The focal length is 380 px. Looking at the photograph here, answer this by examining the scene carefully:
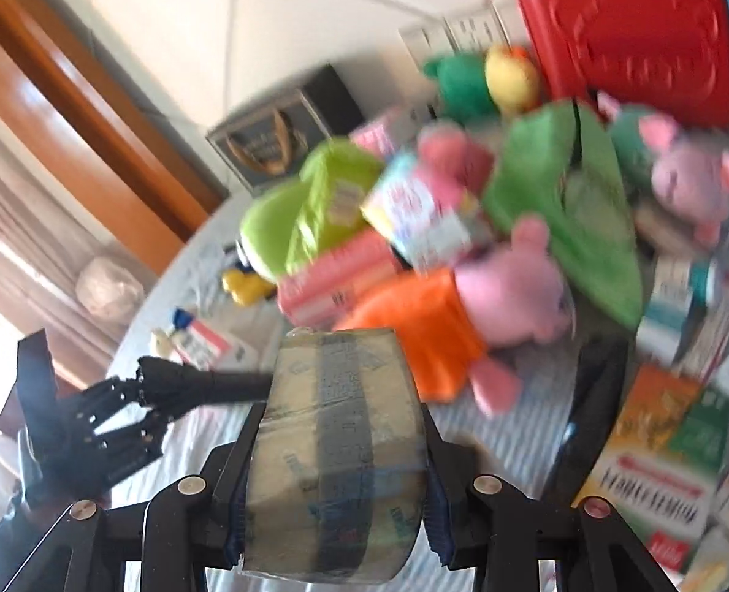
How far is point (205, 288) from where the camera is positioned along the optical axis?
0.631 meters

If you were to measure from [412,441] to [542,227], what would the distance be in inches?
8.40

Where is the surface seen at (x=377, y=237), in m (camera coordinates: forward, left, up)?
(0.333, -0.012, 0.052)

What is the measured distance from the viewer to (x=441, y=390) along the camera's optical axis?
0.274 metres

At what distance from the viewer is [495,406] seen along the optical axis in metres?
0.260

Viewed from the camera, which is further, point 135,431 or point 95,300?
point 95,300

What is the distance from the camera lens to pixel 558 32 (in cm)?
32.1

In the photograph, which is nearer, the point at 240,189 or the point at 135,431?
the point at 135,431

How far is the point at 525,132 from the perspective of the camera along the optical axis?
0.298 metres

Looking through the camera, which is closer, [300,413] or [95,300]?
[300,413]

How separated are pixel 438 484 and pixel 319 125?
1.970ft

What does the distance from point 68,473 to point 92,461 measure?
0.021 m

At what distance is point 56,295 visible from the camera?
120.2 centimetres

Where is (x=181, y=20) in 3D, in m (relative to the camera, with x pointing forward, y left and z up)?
(0.546, 0.354, 0.563)

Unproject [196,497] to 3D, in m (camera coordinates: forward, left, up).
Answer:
(0.069, 0.037, -0.044)

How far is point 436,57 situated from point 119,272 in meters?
1.380

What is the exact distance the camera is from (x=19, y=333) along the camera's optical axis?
1.039 meters

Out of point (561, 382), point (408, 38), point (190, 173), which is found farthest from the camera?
point (190, 173)

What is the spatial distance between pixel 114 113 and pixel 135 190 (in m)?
0.221

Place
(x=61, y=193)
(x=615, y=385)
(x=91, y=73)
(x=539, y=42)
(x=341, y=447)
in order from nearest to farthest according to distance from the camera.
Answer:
(x=341, y=447) → (x=615, y=385) → (x=539, y=42) → (x=91, y=73) → (x=61, y=193)

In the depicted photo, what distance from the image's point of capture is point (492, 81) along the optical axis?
0.456 m

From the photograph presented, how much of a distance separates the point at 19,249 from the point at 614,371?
70.54 inches

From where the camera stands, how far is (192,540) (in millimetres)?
58
